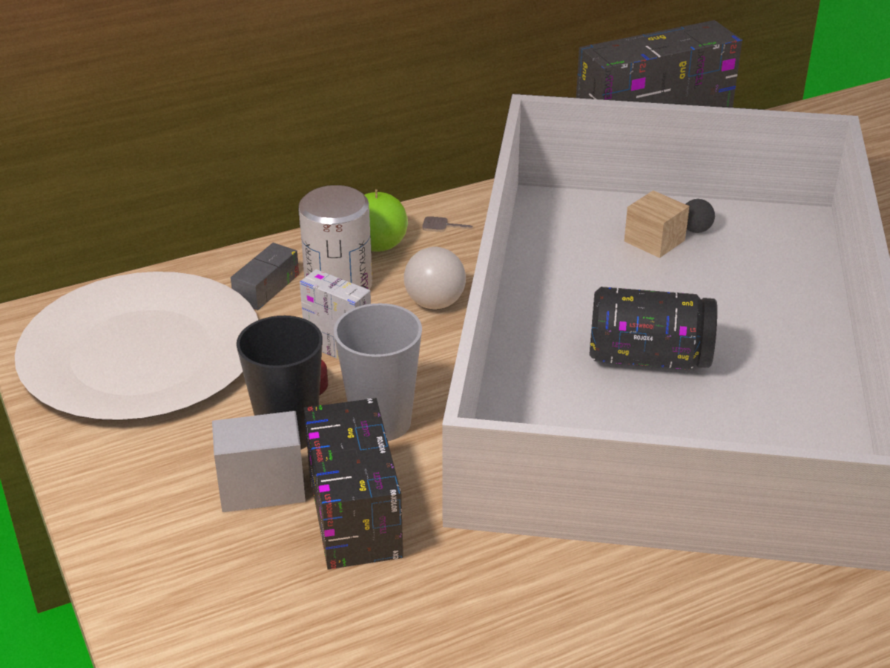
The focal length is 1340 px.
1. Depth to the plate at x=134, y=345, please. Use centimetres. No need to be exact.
140
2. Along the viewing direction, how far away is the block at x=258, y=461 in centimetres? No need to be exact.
118
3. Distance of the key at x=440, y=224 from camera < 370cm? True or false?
true
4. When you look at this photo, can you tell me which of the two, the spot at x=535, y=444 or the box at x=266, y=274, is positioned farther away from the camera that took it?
box at x=266, y=274
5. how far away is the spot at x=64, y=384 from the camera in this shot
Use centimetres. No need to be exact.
134
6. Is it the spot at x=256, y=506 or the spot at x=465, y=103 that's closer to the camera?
spot at x=256, y=506
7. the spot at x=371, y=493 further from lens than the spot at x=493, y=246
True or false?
false
